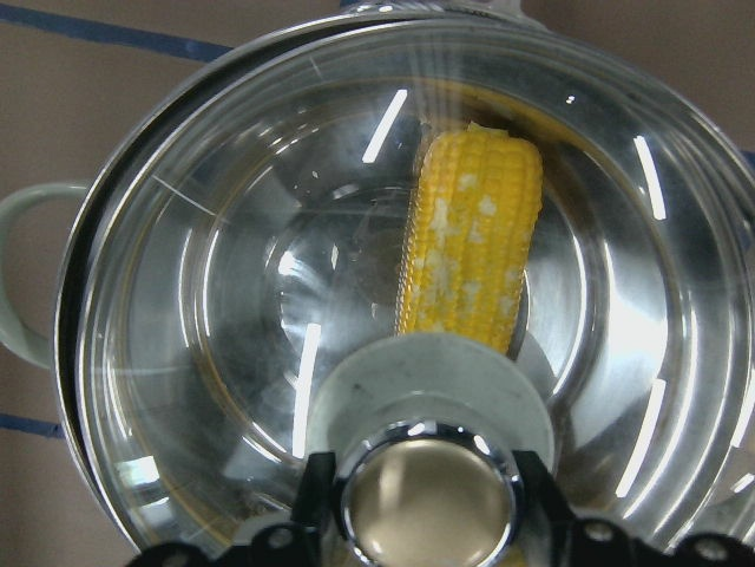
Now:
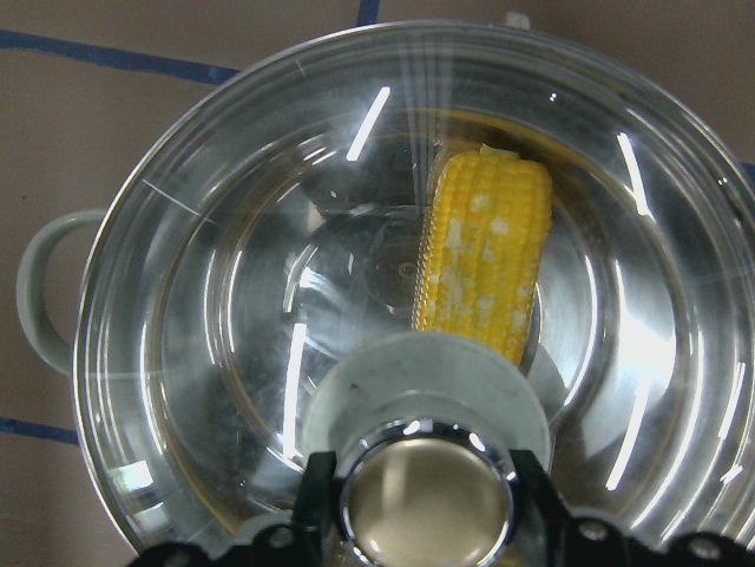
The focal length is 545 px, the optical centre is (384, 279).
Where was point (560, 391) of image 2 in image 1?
[549, 380]
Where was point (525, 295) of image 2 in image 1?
[513, 280]
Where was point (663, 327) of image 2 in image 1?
[654, 312]
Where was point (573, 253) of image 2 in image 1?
[562, 235]
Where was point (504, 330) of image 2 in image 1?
[491, 316]
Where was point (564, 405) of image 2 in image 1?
[553, 394]
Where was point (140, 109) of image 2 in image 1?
[114, 84]
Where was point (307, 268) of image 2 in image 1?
[286, 253]
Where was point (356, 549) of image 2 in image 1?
moved
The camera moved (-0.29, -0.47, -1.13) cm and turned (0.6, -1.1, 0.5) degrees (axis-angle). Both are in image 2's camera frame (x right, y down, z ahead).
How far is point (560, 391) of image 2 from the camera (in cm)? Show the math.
In image 1: (549, 380)
Lens distortion: small
Without the rotation = (549, 380) rotated by (-0.6, 1.1, -0.5) degrees = (562, 385)
Shift in y = 385 - 391 = -6 px, too small to triangulate
Depth by eye: about 28.9 cm
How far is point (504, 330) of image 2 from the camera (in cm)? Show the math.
In image 1: (491, 316)
Lens distortion: small
Without the rotation = (491, 316) rotated by (-0.6, 1.1, -0.5) degrees = (502, 321)
Shift in y = 321 - 330 = -9 px, too small to triangulate
Depth by eye: about 23.2 cm
